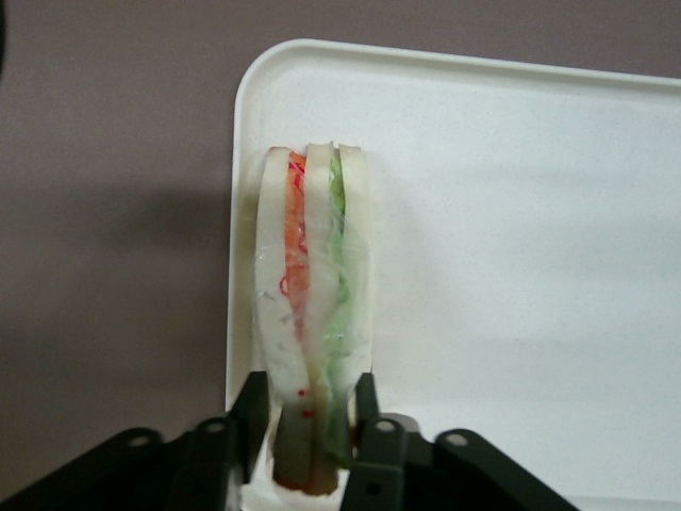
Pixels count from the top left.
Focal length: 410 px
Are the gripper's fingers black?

Yes, the gripper's fingers are black.

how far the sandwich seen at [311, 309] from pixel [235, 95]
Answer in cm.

13.0 cm

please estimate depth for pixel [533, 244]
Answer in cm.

23.0 cm

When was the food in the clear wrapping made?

The photo doesn't show when it was made, so I can't tell.

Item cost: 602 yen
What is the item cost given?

602 yen

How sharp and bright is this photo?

It is slightly soft and grainy, with fairly dim, uneven lighting.

